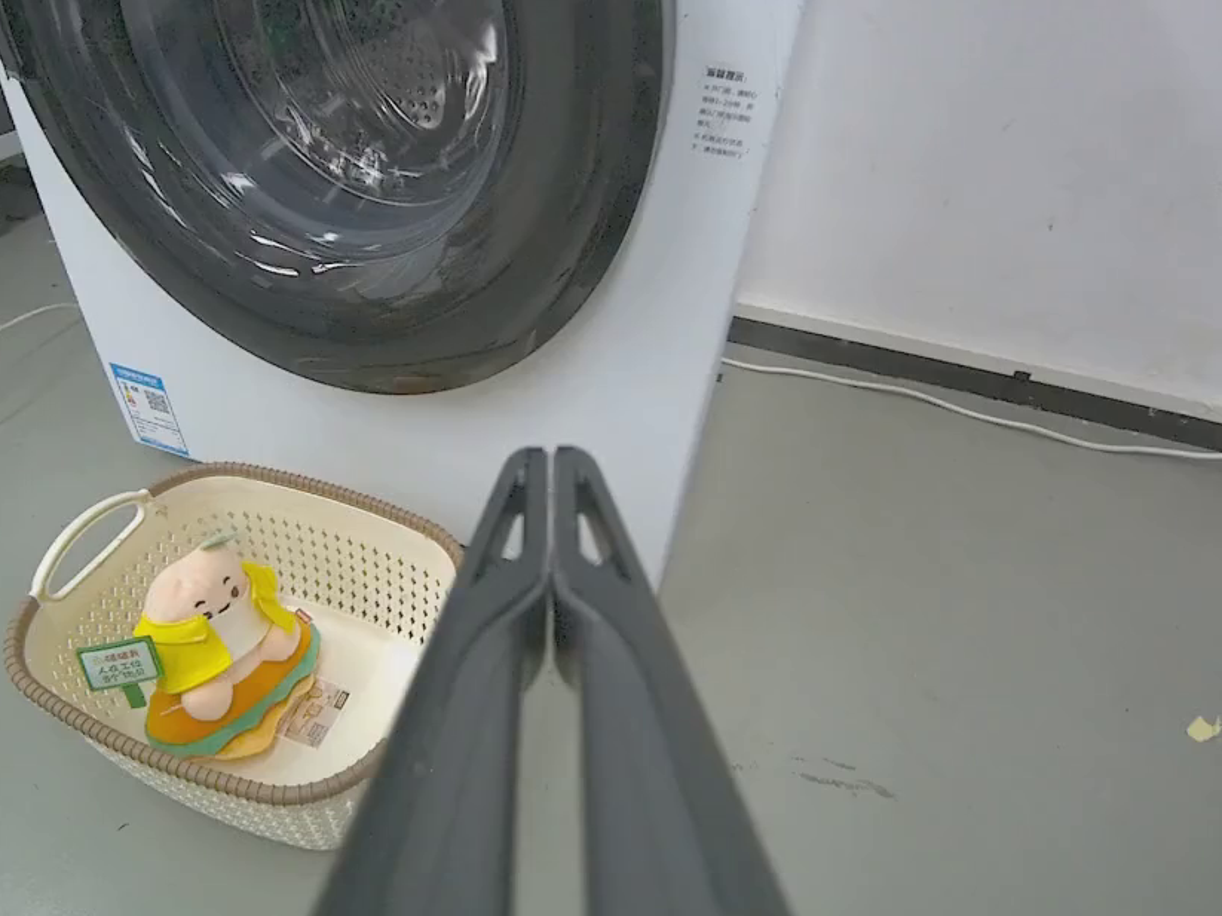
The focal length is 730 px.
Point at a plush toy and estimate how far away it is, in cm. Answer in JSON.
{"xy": [235, 643], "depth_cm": 53.8}
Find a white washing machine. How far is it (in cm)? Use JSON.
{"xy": [394, 112], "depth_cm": 51.5}
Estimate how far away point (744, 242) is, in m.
0.446
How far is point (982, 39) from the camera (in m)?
0.773
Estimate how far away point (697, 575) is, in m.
0.756
